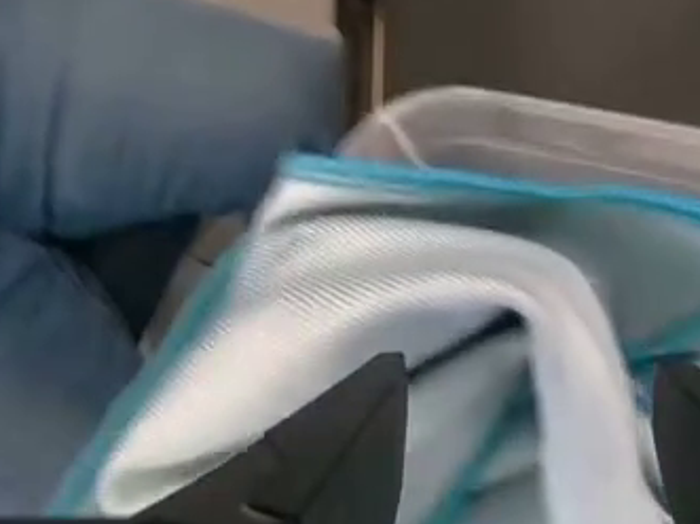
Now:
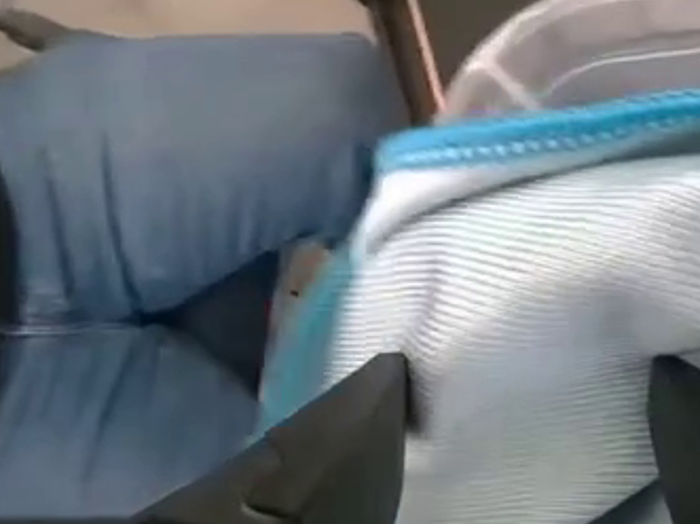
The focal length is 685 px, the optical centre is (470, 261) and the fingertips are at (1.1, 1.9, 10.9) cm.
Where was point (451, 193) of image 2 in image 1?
[323, 205]
